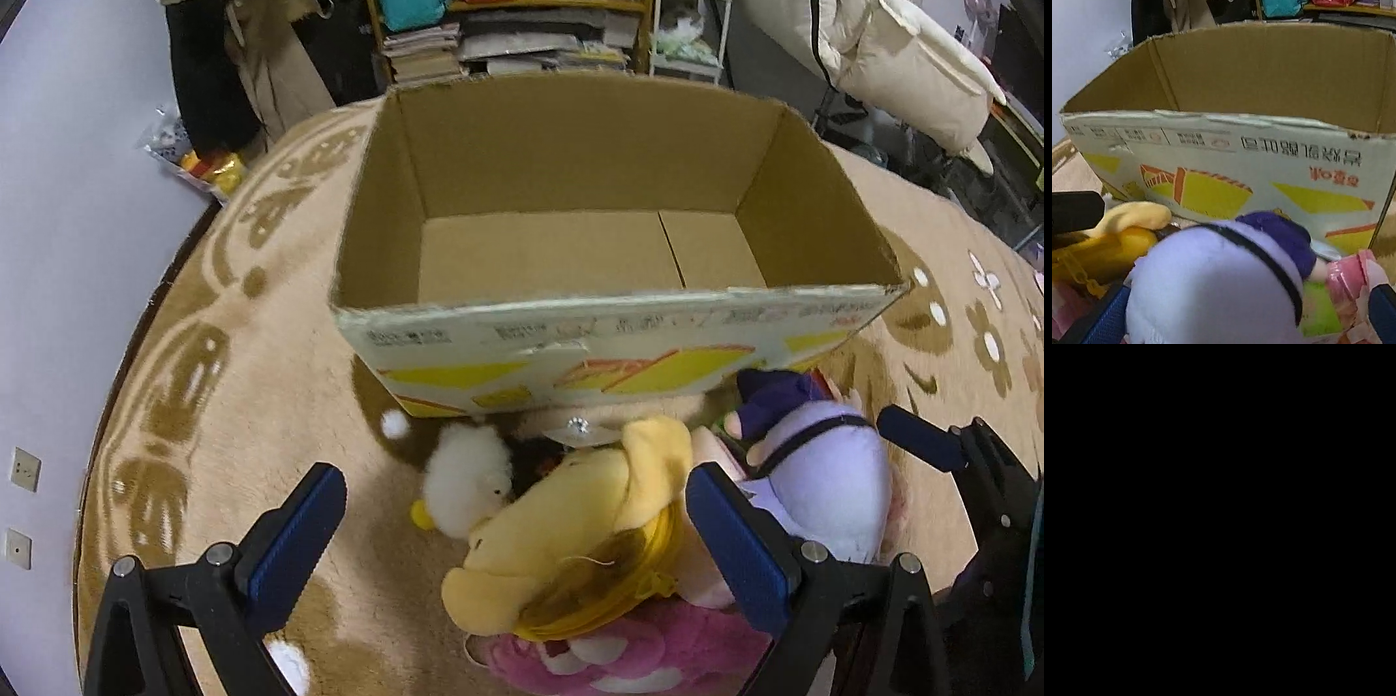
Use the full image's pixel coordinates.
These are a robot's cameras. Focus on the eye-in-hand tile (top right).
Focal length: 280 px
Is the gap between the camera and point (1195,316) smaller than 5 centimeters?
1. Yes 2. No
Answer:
2. No
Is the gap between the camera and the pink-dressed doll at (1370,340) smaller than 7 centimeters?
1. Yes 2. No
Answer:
2. No
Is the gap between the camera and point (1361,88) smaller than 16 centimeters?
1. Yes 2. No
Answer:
2. No
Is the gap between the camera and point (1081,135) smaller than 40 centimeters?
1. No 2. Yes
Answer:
2. Yes
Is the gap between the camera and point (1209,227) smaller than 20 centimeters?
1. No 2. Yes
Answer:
2. Yes
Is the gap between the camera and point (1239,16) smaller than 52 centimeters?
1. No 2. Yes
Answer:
1. No
